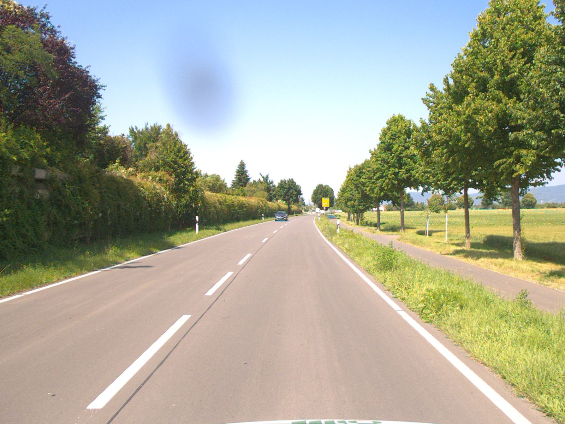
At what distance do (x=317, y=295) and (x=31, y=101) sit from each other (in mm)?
12698

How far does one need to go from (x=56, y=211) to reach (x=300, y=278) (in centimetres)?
894

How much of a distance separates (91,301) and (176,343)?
3.75m

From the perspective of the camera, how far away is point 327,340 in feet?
22.6

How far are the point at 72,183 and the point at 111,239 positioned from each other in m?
2.62

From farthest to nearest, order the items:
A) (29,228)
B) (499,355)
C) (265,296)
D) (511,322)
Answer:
(29,228) → (265,296) → (511,322) → (499,355)

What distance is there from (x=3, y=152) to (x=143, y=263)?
4.68m

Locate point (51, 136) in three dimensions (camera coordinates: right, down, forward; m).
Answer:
(-8.19, -2.55, 20.59)

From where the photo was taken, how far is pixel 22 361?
5948mm

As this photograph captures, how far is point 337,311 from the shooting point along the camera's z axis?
8881 millimetres

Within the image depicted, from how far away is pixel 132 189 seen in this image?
25.5 meters

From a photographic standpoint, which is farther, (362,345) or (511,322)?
(511,322)

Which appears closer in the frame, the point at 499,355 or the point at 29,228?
the point at 499,355

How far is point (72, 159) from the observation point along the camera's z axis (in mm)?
20060

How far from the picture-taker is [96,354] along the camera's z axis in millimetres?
6213

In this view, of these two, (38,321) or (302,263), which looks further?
(302,263)

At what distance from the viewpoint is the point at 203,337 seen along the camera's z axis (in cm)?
704

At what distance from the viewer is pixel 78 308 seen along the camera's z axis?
8995 mm

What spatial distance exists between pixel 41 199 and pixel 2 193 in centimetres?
235

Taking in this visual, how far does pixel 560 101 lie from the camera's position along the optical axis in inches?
638

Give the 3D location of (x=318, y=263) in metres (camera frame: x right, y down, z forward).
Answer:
(1.08, 1.46, 17.11)

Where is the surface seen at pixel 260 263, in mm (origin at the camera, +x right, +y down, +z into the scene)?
(-663, 1455, 17002)

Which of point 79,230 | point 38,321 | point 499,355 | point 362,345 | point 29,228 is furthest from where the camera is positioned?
point 79,230
